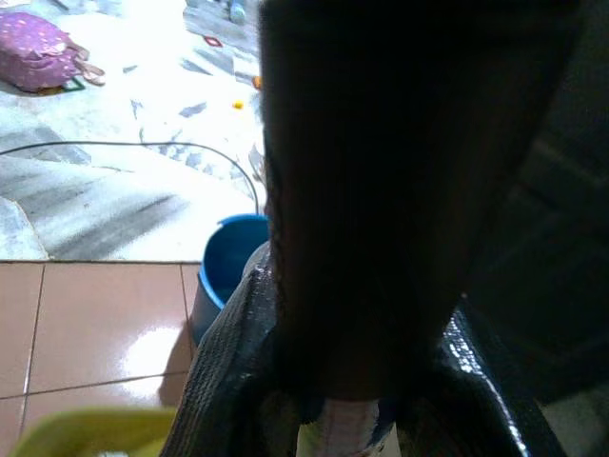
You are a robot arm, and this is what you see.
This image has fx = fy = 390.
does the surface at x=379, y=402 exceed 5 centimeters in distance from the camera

Yes.

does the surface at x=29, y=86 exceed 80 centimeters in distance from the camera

Yes.

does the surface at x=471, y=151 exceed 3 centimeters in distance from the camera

Yes.

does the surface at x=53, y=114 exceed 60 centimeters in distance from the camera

Yes.

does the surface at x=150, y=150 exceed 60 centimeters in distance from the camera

Yes.

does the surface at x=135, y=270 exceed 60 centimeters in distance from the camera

Yes.

